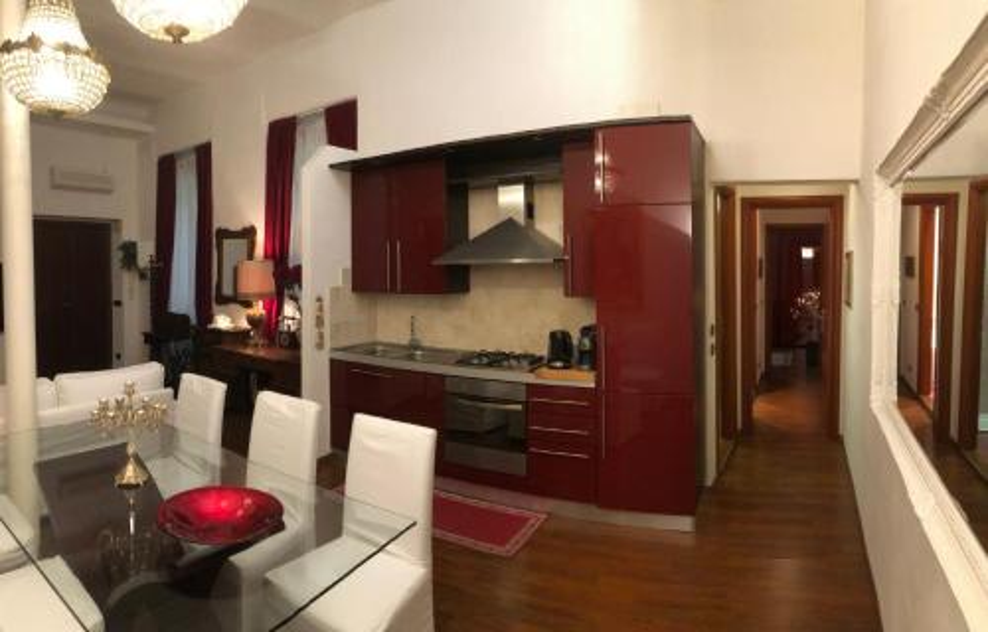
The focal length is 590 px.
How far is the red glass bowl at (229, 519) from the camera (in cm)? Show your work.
Endpoints: (158, 515), (283, 515)
Actual size ≈ 38.5 cm
Size in pixels = 283 − 158 = 125 px
Depth = focal length × actual size / size in pixels = 590 × 38.5 / 125 = 181.7 cm
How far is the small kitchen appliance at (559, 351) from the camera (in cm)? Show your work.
Endpoints: (559, 329), (559, 368)
Actual size ≈ 24.0 cm
Size in pixels = 368 − 329 = 39 px
Depth = focal length × actual size / size in pixels = 590 × 24.0 / 39 = 363.1 cm
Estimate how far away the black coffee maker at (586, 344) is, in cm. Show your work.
Endpoints: (587, 324), (587, 369)
Actual size ≈ 26.5 cm
Size in pixels = 369 − 324 = 45 px
Depth = focal length × actual size / size in pixels = 590 × 26.5 / 45 = 347.4 cm
